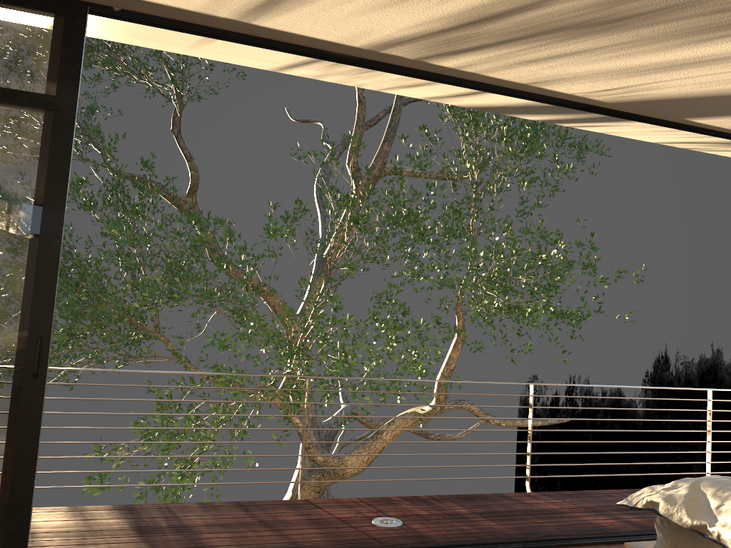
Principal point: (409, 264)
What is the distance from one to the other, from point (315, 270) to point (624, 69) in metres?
10.1

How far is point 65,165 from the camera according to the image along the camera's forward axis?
2750mm

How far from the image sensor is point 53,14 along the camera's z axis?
2.78 m

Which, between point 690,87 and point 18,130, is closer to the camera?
point 18,130

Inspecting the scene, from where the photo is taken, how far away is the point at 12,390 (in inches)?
104

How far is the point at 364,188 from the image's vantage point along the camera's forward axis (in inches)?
469

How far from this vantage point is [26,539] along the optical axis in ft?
8.57

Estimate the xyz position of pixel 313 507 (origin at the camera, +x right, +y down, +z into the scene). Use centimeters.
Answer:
(-58, 147, 381)

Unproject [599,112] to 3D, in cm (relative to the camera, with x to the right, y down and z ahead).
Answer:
(114, -91, 378)

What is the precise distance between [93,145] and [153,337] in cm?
425

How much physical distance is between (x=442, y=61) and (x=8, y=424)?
2.53 meters

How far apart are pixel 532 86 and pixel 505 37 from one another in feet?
2.69

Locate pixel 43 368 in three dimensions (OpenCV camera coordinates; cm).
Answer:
(-155, 44, 267)

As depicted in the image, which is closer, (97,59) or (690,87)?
(690,87)

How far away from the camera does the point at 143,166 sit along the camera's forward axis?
860 cm

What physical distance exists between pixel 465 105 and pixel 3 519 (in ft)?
11.0

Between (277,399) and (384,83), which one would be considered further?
(277,399)

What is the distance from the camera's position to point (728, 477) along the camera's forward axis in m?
2.63

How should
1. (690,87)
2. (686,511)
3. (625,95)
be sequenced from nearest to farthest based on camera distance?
(686,511) → (690,87) → (625,95)

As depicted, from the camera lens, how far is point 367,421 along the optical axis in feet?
44.3

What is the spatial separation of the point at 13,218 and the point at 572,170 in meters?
7.73

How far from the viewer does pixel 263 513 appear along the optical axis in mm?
3647

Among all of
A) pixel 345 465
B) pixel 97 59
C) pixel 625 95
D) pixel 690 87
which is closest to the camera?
pixel 690 87
